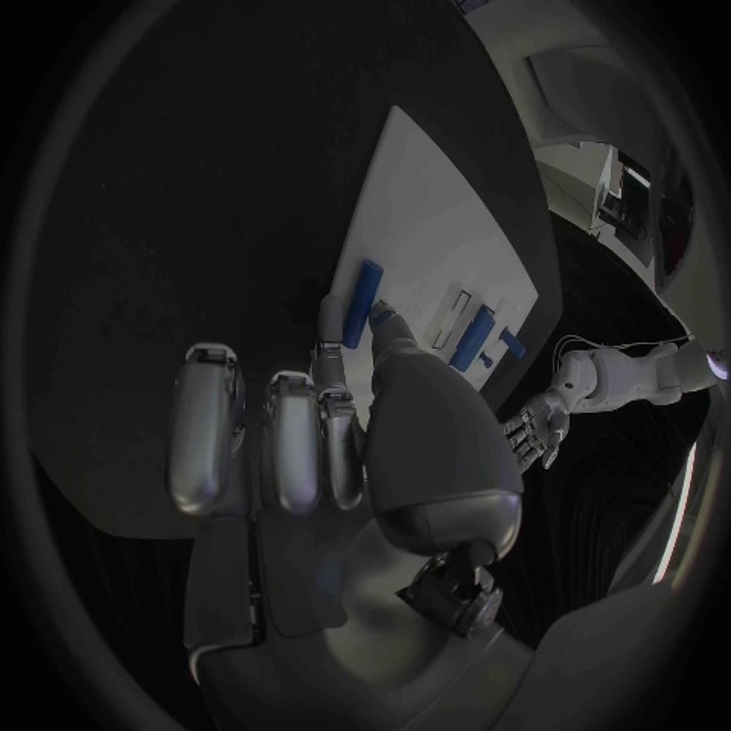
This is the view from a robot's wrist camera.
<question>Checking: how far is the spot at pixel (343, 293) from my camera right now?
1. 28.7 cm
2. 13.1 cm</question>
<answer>2</answer>
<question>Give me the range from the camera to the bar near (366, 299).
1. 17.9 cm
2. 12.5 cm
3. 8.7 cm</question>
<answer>2</answer>
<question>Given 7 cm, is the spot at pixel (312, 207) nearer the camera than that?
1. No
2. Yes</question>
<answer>1</answer>
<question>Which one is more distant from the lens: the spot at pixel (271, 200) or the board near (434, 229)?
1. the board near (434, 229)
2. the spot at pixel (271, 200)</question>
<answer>1</answer>
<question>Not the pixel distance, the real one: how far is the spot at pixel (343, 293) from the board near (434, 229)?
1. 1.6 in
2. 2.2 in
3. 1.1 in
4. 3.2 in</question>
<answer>4</answer>
